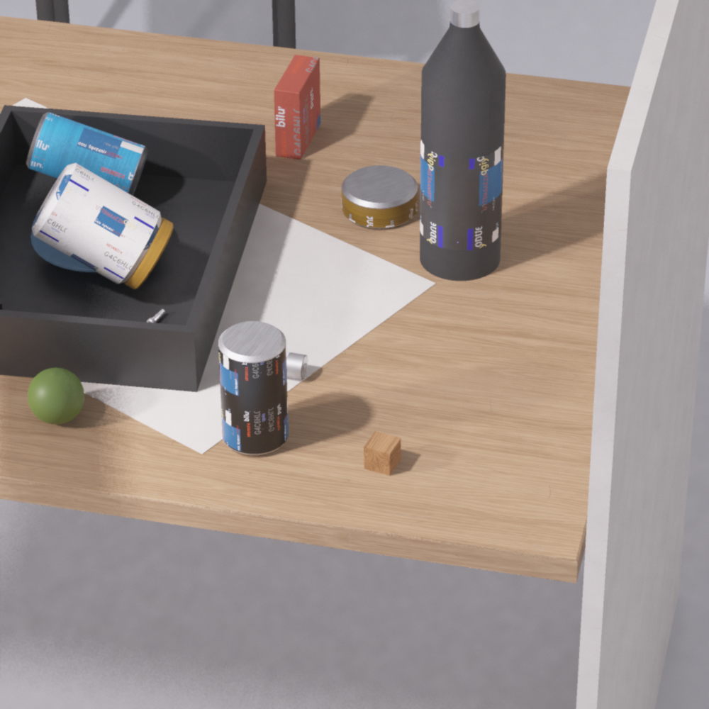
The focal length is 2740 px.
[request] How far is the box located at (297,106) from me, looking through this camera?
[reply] ~3.11 meters
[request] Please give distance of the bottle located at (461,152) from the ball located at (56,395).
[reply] ~0.50 meters
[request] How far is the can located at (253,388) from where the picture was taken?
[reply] ~2.65 meters
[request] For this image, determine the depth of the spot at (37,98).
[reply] ~3.26 meters
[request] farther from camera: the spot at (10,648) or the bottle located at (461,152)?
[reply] the spot at (10,648)
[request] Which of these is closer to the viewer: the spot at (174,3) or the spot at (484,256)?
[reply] the spot at (484,256)
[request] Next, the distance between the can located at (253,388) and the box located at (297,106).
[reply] ~0.55 meters
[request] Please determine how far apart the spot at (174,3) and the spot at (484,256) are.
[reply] ~2.25 meters
